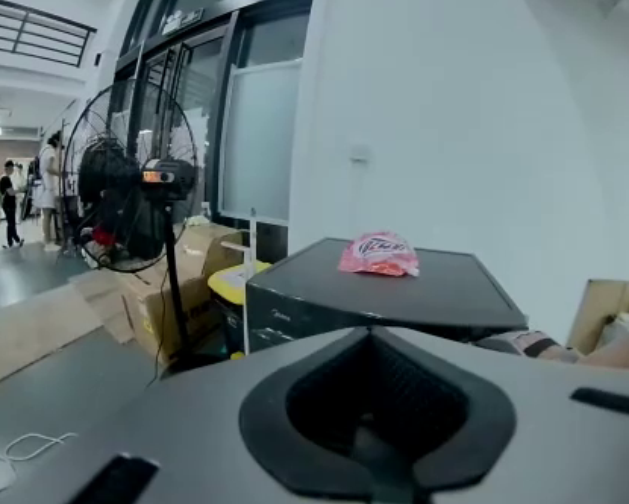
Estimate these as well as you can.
[request] From this vantage point, how far off is the machine at 385,295?
[reply] 18.5 inches
[request] Depth to point 297,277, please.
[reply] 22.5 inches
[request] Looking at this photo, what's the depth of point 561,202?
[reply] 26.8 inches
[request] What's the distance to point 331,97 from the camera position?
[reply] 41.4 inches
[request] Depth of point 411,308 from the viewer?
[reply] 16.1 inches
